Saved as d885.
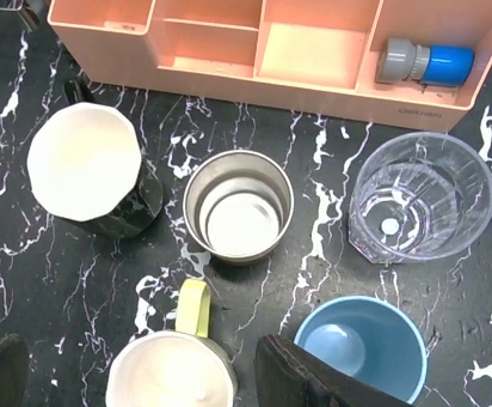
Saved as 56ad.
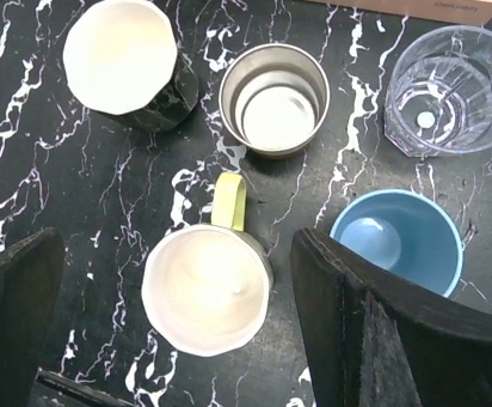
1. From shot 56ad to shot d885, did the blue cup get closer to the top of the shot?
no
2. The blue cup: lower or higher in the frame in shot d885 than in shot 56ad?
lower
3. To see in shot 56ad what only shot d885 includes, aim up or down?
up
